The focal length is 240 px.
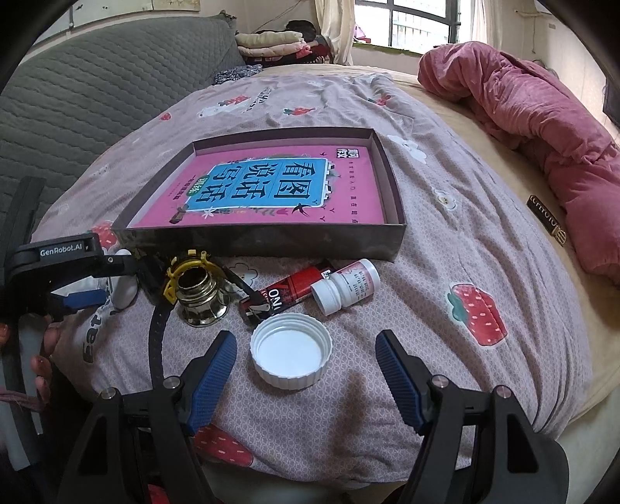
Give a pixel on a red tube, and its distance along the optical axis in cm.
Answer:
(287, 297), 17.9 cm

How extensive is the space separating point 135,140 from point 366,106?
63.7 cm

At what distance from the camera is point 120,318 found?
0.578 feet

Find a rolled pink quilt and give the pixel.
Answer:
[543, 128]

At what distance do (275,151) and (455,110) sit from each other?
2.358 ft

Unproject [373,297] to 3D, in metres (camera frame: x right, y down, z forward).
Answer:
(0.051, 0.020, 0.177)

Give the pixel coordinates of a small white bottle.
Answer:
(347, 287)

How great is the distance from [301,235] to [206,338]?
107mm

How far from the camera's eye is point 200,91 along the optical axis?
0.696m

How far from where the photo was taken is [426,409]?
64mm

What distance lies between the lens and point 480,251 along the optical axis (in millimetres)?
200

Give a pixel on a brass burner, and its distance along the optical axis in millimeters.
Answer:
[200, 299], 162 millimeters

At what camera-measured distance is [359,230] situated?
0.170 metres

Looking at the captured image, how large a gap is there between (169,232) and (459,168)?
14.81 inches

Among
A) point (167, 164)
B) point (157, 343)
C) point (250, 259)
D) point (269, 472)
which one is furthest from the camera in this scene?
point (167, 164)

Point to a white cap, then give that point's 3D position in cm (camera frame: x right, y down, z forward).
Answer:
(291,351), at (-1.0, 5.2, 14.8)

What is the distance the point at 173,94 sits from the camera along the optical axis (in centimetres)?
73.2

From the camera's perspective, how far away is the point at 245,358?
0.502ft

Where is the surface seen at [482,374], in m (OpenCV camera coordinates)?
(0.129, 0.076, 0.129)

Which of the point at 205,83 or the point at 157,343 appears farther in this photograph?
the point at 205,83

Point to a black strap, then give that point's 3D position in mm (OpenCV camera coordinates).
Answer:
[157,341], at (-121, 57, 159)

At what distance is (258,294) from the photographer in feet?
0.535

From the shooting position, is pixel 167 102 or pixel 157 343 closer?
pixel 157 343
